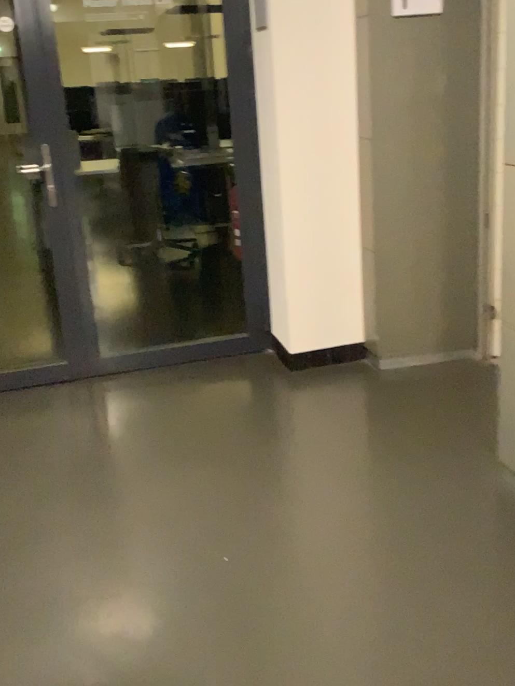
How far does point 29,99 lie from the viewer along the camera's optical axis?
3.65 meters

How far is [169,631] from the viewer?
2.21 meters

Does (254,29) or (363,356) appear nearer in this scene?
(254,29)

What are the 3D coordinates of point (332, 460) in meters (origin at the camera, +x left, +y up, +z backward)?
(-0.28, -0.43, -3.06)

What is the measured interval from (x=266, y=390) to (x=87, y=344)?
95 centimetres

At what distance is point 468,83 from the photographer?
354cm

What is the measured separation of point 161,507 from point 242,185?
5.77ft

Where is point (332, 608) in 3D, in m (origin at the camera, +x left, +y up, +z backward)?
(-0.20, -0.71, -2.25)

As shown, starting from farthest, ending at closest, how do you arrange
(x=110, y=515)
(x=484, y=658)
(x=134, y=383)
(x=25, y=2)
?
(x=134, y=383) > (x=25, y=2) > (x=110, y=515) > (x=484, y=658)

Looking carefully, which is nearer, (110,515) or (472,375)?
(110,515)

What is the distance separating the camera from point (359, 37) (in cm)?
347

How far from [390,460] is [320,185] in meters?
1.38

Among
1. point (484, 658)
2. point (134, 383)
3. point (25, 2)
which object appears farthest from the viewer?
point (134, 383)

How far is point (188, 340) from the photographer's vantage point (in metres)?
4.26

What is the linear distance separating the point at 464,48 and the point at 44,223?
6.76 ft

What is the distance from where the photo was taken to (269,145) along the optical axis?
364cm

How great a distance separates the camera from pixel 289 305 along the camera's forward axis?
12.8 ft

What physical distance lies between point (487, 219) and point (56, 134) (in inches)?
78.6

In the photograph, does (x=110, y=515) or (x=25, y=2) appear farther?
(x=25, y=2)

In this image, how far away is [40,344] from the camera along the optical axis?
4365 mm

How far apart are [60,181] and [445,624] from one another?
260 cm

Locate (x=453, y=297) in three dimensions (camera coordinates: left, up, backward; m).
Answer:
(-0.93, 0.22, -3.89)

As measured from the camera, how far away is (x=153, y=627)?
7.34 feet
